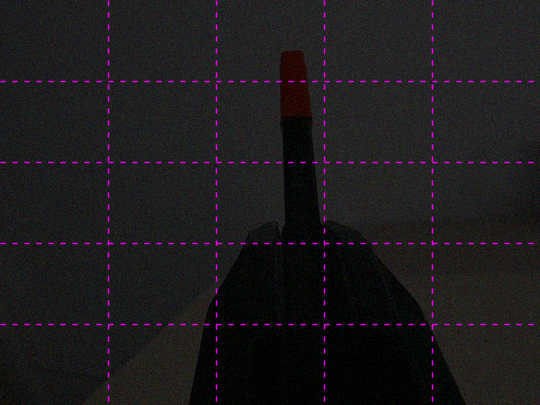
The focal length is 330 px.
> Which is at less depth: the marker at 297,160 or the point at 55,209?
Looks like the marker at 297,160.
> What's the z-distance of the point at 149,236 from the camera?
The camera is 29.6 in from the point at 149,236.
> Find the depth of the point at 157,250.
Approximately 29.7 in.
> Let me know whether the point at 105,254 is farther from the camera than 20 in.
yes
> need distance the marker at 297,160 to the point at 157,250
Somewhere around 28.1 in.
